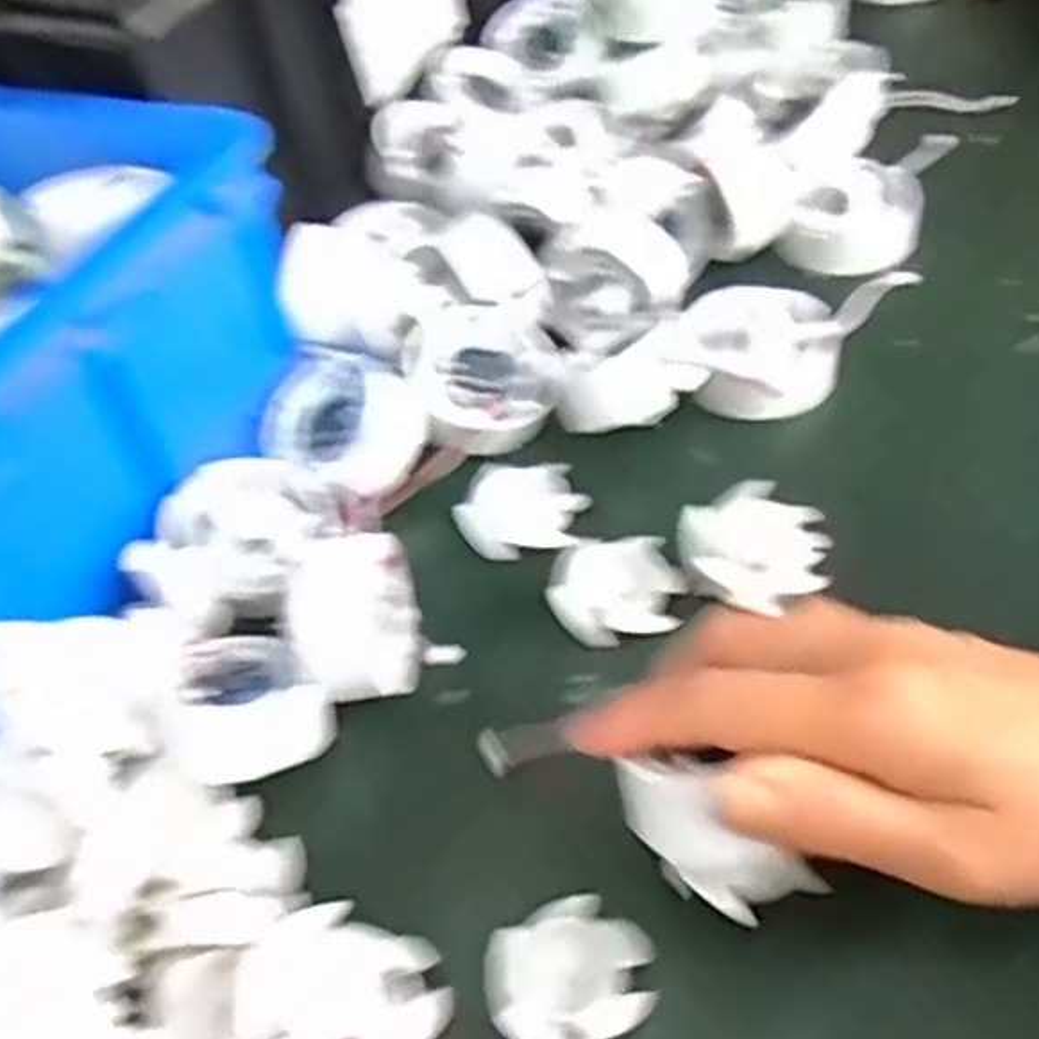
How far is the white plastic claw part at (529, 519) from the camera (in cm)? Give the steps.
Opposite edges: (453, 508), (587, 508)
Physical span: about 5.1 cm
Span in the image = 587 - 453 = 134 px
Focal length: about 1110 px
Distance = focal length * physical span / span in the image = 1110 * 5.1 / 134 = 42.2 cm
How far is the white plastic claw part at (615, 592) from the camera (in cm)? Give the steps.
Opposite edges: (544, 592), (687, 592)
Physical span: about 5.0 cm
Span in the image = 687 - 544 = 143 px
Distance = focal length * physical span / span in the image = 1110 * 5.0 / 143 = 38.8 cm
